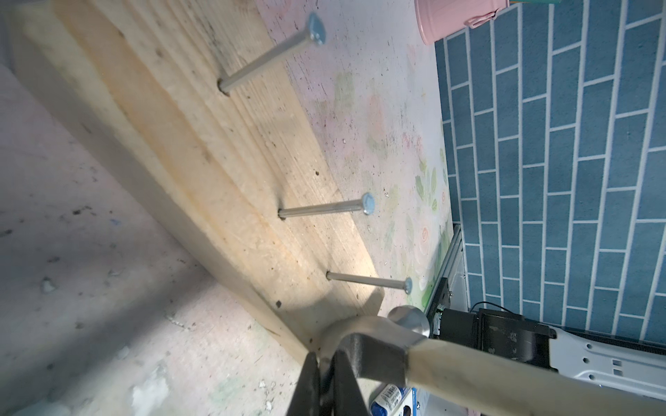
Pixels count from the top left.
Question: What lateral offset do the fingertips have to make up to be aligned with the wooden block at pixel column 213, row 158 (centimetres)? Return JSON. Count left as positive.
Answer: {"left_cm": 4.1}

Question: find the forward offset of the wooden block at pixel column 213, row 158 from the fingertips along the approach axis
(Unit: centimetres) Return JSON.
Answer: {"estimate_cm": 2.4}

